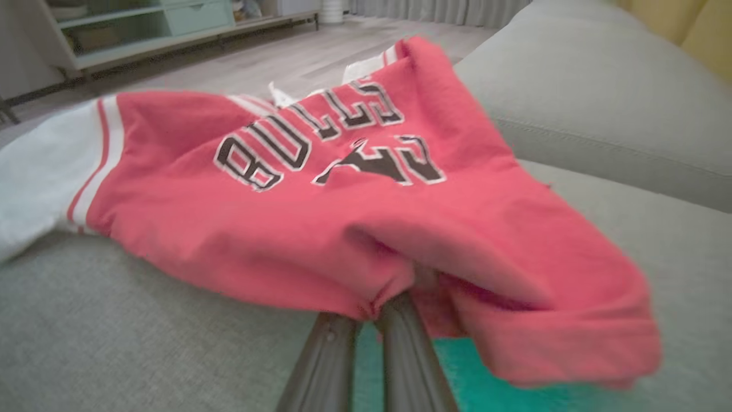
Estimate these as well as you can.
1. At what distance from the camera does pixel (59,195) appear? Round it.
16 cm
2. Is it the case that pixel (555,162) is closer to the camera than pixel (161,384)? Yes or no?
No
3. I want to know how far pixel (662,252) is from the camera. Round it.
15 cm
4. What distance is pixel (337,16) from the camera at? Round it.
272 cm
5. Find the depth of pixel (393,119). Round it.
24 cm
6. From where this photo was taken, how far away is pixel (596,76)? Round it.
44 cm
